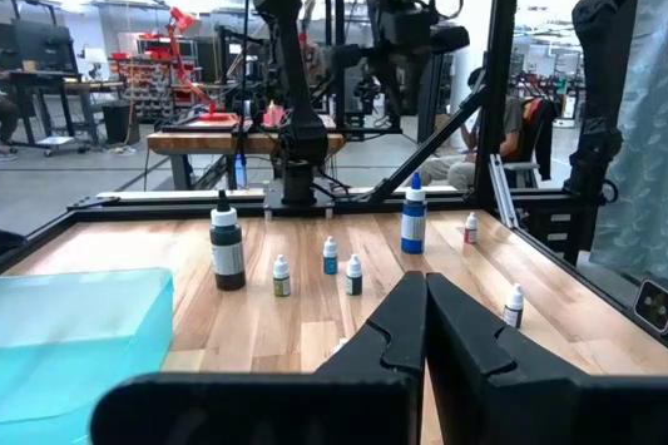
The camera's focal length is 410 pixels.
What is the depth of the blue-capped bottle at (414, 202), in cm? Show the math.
Physical size ≈ 12.0 cm
Endpoints: (411, 252), (416, 172)
Size in the image = √((416 − 411)² + (252 − 172)²) = 80 px
Depth = focal length × physical size ÷ size in the image = 410 × 12.0 ÷ 80 = 61.5 cm
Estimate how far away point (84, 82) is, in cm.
390.6
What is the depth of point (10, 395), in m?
0.328
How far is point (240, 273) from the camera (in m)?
0.493
